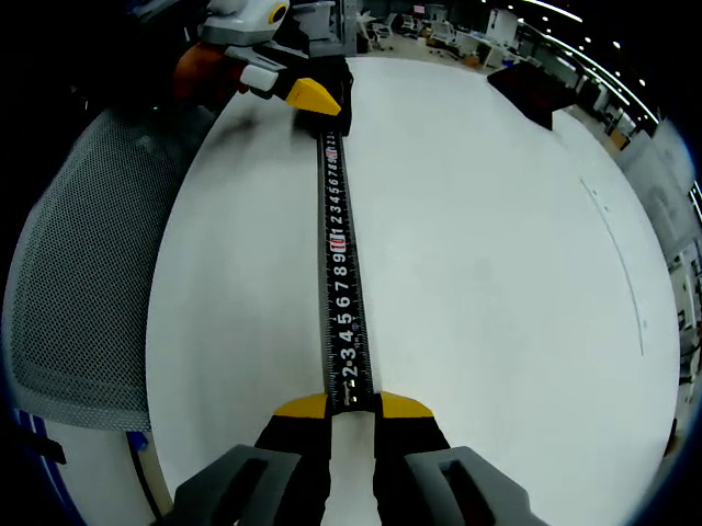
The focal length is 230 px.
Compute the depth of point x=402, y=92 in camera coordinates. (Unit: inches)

9.5 in

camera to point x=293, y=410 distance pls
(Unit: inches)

3.2 in

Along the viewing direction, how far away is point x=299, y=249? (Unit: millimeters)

158 mm

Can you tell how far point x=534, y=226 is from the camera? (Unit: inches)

6.4 in

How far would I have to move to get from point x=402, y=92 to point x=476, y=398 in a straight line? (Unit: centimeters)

35.4 cm

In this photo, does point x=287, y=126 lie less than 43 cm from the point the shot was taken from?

Yes

